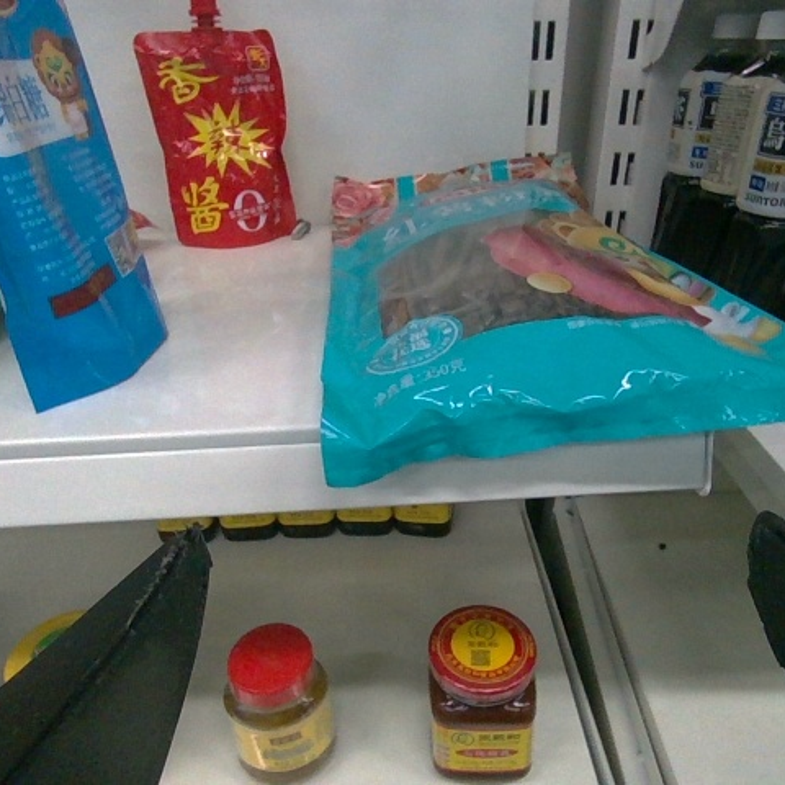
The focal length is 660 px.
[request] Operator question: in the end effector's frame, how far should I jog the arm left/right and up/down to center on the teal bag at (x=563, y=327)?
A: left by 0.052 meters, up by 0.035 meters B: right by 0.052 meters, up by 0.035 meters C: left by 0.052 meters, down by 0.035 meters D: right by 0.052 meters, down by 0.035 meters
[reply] D
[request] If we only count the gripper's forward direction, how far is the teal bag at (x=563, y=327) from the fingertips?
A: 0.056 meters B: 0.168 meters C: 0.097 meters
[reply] B
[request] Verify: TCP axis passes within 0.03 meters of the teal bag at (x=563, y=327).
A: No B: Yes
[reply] A
